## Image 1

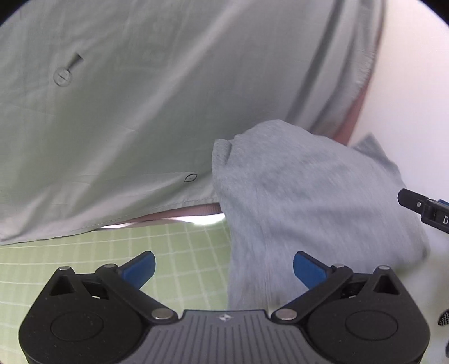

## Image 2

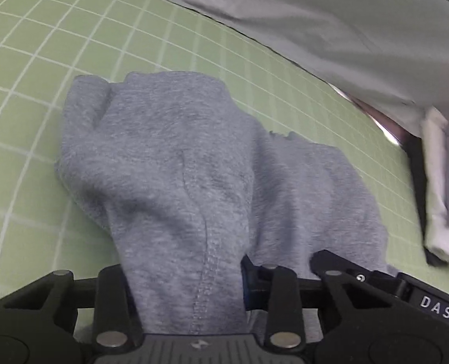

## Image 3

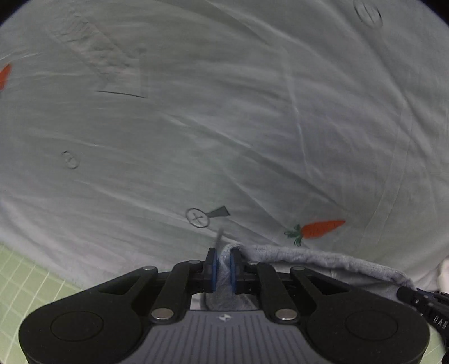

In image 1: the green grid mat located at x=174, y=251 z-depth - 39 cm.
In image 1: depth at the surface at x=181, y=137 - 33 cm.
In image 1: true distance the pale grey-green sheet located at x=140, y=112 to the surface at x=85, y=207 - 23 cm.
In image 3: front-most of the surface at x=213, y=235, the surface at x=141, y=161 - The surface at x=141, y=161.
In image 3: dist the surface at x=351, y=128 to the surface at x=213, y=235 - 19 cm.
